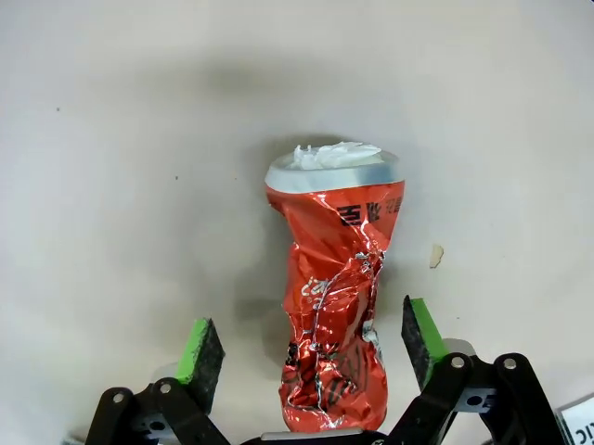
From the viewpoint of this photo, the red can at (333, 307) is 5 in away.
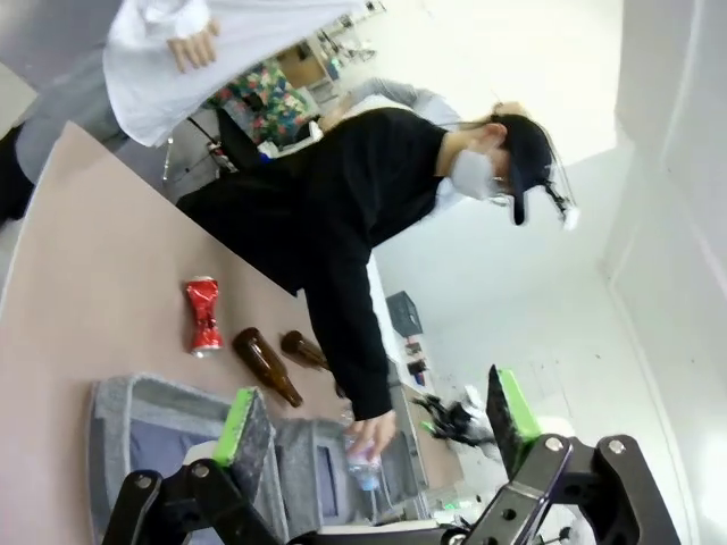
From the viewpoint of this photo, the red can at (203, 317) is 23 in away.
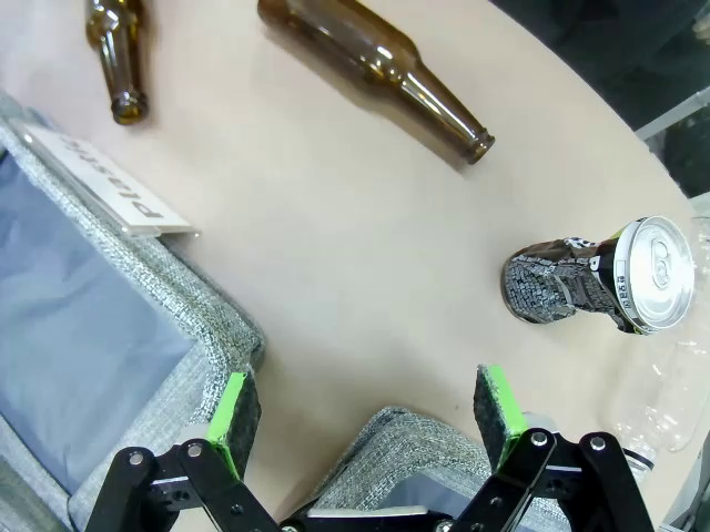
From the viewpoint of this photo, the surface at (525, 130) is 12 in away.
